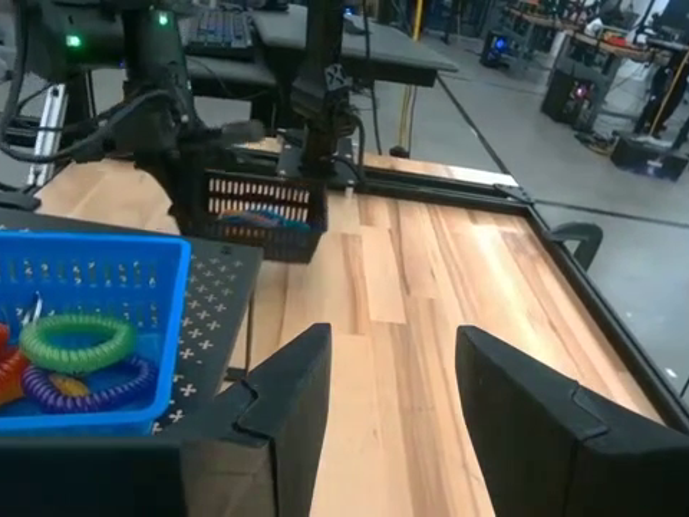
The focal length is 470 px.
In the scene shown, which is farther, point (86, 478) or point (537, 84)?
point (537, 84)

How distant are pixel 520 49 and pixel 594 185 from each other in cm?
288.9

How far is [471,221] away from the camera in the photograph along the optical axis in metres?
0.757

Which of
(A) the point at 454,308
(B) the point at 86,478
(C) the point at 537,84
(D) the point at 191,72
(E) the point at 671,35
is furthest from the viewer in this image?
(C) the point at 537,84

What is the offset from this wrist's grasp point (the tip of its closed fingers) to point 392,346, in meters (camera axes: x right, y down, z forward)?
(0.036, 0.072, 0.374)

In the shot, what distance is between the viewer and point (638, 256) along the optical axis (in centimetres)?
267.0

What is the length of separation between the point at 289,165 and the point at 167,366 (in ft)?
1.995

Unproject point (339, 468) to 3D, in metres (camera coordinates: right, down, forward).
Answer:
(-0.004, 0.164, 0.360)

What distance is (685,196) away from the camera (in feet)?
12.120

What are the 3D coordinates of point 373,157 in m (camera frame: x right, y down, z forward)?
(0.056, -0.192, 0.883)

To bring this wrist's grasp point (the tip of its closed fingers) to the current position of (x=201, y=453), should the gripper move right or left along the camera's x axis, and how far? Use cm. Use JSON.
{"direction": "left", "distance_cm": 2.5}

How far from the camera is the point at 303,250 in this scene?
0.524m

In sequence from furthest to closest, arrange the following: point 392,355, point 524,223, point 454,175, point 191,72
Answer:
point 191,72 → point 454,175 → point 524,223 → point 392,355

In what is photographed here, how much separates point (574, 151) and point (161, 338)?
4609 millimetres

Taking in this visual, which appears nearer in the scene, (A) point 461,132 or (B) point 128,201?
(B) point 128,201

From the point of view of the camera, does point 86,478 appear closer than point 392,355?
Yes

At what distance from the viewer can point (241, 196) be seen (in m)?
0.564

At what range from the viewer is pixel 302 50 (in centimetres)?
100.0

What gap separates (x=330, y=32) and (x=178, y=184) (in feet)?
0.998

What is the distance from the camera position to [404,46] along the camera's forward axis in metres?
1.223

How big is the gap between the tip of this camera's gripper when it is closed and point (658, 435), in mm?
57

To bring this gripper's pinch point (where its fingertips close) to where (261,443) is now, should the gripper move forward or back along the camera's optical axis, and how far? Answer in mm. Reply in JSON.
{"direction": "back", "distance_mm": 52}

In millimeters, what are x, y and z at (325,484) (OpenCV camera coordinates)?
(-14, 170, 349)

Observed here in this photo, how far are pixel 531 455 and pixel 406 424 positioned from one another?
35.7cm

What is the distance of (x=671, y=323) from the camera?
214.8 centimetres

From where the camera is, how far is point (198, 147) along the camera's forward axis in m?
0.460

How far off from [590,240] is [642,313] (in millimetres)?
1824
